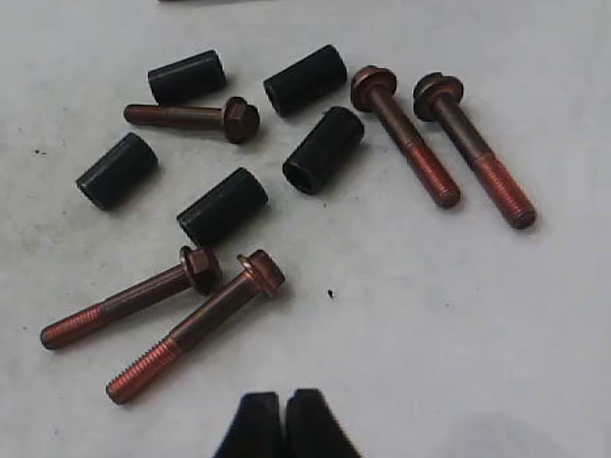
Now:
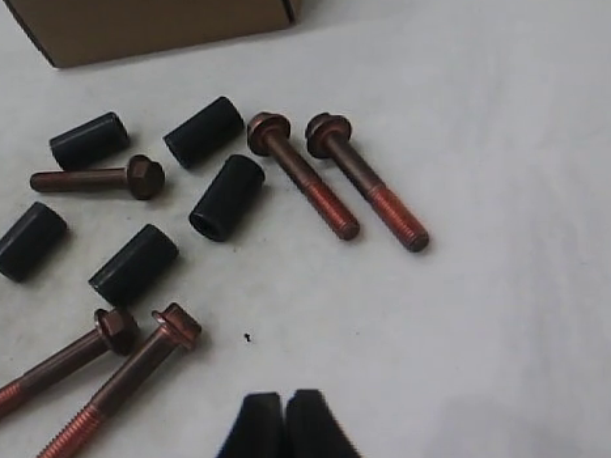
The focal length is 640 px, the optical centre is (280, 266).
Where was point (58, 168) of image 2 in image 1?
[153, 101]
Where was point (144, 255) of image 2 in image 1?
[233, 199]
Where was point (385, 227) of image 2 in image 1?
[488, 199]
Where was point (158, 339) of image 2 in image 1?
[242, 283]
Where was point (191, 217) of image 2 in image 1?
[285, 166]
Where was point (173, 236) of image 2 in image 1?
[263, 182]
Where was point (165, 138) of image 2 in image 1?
[265, 82]
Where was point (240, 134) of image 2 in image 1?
[343, 86]
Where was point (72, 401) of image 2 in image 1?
[151, 331]
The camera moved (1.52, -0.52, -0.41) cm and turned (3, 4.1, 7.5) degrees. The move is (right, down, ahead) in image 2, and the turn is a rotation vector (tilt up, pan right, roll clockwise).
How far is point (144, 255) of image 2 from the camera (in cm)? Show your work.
Same point in image 1: (233, 199)
Lens distortion: small
Corrected for the turn = (233, 199) rotated by (-3, -4.1, -7.5) degrees = (181, 242)
Parallax in x = 181 − 144 = 37 px
Pixels from centre = 181 − 280 = -99 px
Depth = (focal length × move right − pixels from centre × move ahead) / parallax = (640 × 1.52 − (-99) × (-0.41)) / 37 = (972.8 − 40.59) / 37 = 932.21 / 37 = 25.2 cm
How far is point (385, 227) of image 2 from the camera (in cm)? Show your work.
Same point in image 1: (488, 199)
Lens distortion: small
Corrected for the turn = (488, 199) rotated by (-3, -4.1, -7.5) degrees = (430, 211)
Parallax in x = 430 − 385 = 45 px
Pixels from centre = 430 − 280 = 150 px
Depth = (focal length × move right − pixels from centre × move ahead) / parallax = (640 × 1.52 − 150 × (-0.41)) / 45 = (972.8 − (-61.5)) / 45 = 1034.3 / 45 = 23.0 cm
